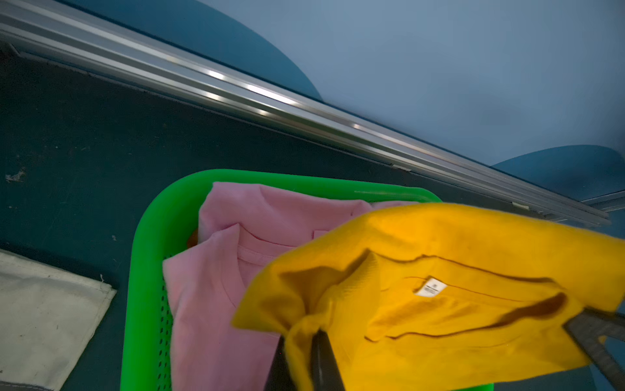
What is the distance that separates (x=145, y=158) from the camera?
26.4 centimetres

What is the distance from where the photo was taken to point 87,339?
0.666ft

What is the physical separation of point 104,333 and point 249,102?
27.5 cm

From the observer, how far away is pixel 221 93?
0.864 ft

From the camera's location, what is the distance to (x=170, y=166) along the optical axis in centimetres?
27.2

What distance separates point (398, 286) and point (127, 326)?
7.51 inches

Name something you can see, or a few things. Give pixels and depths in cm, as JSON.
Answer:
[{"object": "pink shirt", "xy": [216, 305], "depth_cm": 19.1}]

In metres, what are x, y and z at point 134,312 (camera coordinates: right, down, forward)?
(-0.125, 0.073, 0.155)

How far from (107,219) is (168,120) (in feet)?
0.430

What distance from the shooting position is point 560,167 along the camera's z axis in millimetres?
458

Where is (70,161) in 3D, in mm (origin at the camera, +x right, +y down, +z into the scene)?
(-260, -43, 236)

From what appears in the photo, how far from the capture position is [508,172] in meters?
0.483

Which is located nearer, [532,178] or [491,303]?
[491,303]

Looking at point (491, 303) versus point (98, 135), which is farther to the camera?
point (98, 135)

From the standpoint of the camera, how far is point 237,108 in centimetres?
29.1

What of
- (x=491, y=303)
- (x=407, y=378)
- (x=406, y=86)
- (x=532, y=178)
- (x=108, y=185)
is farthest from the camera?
(x=532, y=178)

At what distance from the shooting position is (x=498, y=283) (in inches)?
6.22

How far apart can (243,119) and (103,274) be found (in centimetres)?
23.3
